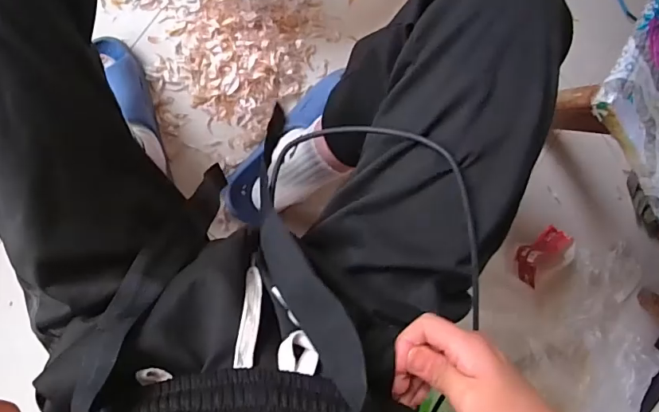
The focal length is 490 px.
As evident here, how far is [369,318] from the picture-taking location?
12.97 inches

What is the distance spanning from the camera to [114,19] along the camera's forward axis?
61.2 centimetres

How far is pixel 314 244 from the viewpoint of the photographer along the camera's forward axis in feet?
1.278

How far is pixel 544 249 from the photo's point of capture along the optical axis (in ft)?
2.549

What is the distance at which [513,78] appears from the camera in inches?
13.39

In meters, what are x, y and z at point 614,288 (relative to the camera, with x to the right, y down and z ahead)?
(0.585, 0.128, 0.848)

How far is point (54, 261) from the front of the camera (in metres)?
0.286

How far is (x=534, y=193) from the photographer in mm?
785

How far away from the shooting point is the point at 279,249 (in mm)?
332

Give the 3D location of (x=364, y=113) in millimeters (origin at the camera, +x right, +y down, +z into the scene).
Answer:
(37, -88, 469)

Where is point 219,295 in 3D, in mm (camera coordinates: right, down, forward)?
(-71, 57, 305)

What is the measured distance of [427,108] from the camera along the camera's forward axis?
0.368 meters
